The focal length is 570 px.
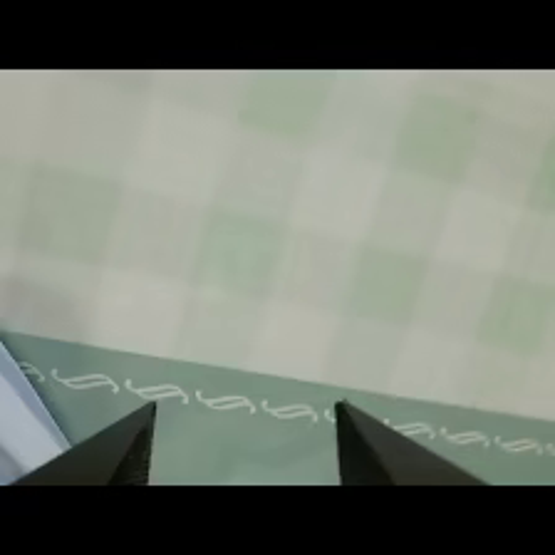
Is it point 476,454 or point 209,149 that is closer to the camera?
point 209,149

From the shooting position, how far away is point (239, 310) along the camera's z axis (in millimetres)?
284

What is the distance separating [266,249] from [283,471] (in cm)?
12.6

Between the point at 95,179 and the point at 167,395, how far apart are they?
0.111 metres

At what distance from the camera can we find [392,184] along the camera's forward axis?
287 millimetres

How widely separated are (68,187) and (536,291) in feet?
0.843

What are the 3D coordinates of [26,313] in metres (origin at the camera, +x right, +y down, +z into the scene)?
(-0.098, 0.002, 0.261)

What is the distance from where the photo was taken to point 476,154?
0.294m

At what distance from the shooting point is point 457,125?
287 millimetres

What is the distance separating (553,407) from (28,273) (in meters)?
0.306

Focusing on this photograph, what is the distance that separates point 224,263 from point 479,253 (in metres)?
0.141

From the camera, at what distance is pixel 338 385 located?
12.12 inches

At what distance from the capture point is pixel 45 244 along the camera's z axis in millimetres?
255

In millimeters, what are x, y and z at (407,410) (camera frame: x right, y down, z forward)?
(94, 57, 321)

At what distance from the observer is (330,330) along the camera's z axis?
0.299 m

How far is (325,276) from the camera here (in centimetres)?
29.0

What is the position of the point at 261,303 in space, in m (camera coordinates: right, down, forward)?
(0.011, -0.003, 0.286)

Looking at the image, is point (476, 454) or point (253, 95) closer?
point (253, 95)

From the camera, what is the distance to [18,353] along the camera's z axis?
265 mm

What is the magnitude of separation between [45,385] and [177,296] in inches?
2.98
